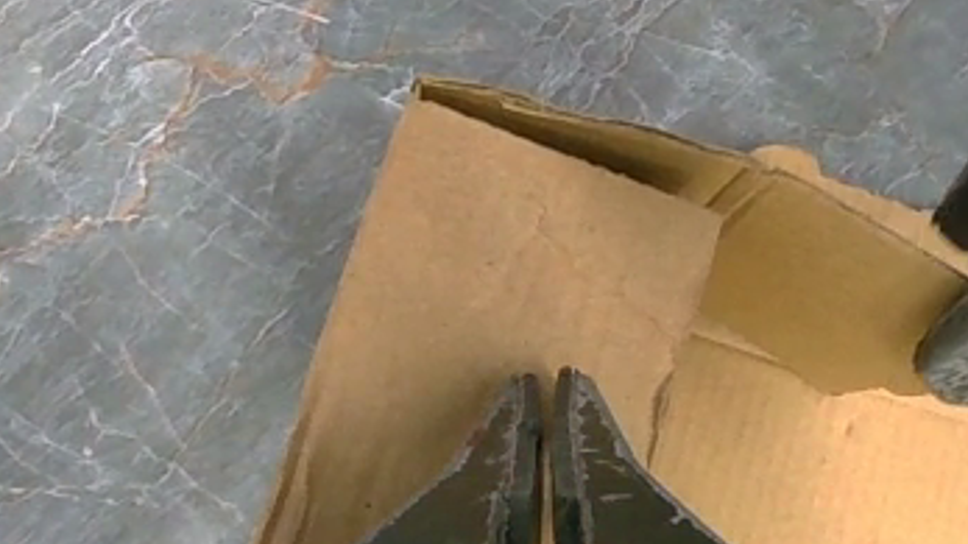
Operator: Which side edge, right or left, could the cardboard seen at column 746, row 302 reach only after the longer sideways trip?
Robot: left
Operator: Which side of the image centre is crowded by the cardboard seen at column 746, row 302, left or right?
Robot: right
